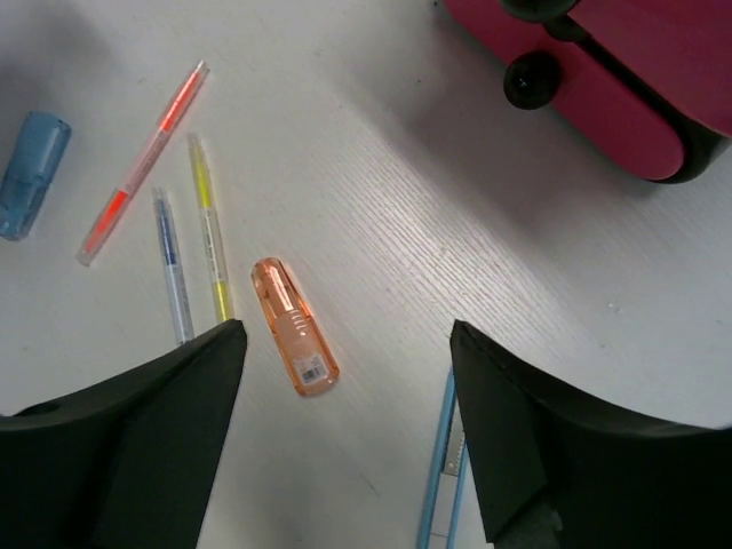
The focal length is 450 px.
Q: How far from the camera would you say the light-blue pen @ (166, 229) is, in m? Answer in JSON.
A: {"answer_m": 0.283}
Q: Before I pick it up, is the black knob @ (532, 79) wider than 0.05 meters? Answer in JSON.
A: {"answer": false}
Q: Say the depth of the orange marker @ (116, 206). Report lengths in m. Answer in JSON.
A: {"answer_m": 0.286}
